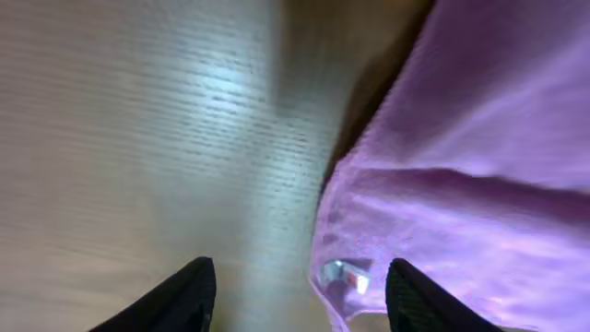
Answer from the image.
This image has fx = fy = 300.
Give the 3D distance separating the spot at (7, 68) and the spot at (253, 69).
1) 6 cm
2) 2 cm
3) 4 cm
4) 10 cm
4
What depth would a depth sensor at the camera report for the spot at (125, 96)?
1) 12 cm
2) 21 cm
1
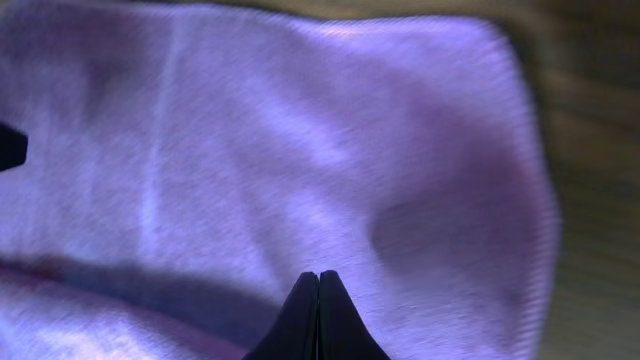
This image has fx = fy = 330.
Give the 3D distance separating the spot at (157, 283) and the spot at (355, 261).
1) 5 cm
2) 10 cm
2
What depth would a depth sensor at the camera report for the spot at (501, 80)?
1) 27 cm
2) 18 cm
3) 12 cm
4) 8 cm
3
